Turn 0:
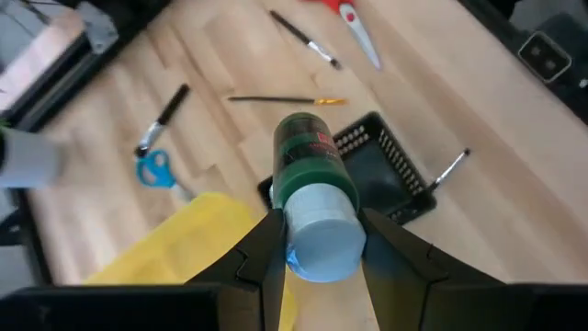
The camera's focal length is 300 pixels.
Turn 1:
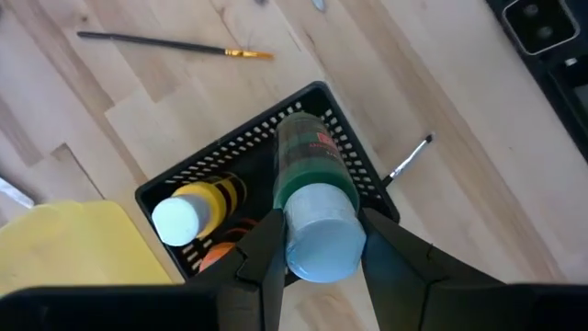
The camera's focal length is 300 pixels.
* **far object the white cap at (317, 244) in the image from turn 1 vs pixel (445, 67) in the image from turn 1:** pixel (445, 67) in the image from turn 1
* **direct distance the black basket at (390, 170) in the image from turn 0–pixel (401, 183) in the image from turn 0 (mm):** 18
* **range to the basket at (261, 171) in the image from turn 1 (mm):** 256
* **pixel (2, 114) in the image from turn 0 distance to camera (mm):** 561
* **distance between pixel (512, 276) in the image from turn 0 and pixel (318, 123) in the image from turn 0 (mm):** 278
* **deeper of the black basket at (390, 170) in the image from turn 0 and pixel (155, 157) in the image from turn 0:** pixel (155, 157) in the image from turn 0
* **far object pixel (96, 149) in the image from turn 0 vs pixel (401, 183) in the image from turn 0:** pixel (96, 149) in the image from turn 0
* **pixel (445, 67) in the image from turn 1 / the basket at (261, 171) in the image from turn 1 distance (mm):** 176
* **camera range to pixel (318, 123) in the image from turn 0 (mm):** 154
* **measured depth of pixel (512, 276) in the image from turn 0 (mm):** 293
